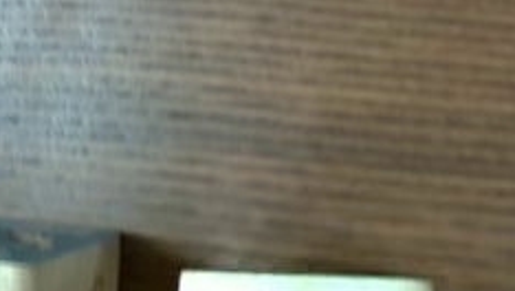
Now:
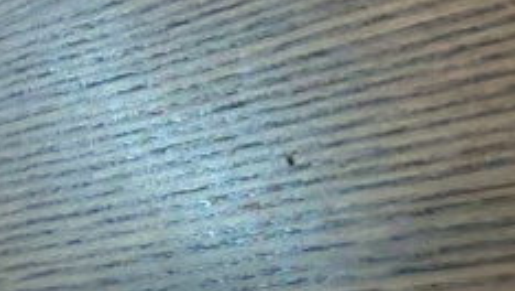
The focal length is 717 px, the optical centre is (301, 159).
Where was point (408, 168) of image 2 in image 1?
out of view
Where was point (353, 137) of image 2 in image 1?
out of view
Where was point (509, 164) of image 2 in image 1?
out of view
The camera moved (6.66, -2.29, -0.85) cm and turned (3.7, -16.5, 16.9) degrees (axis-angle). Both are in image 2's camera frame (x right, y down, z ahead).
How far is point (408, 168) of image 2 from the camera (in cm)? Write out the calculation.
Same point in image 1: out of view, so can't triangulate
Depth ≈ 9.2 cm
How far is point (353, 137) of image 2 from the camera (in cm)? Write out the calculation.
Same point in image 1: out of view, so can't triangulate
Depth ≈ 9.4 cm
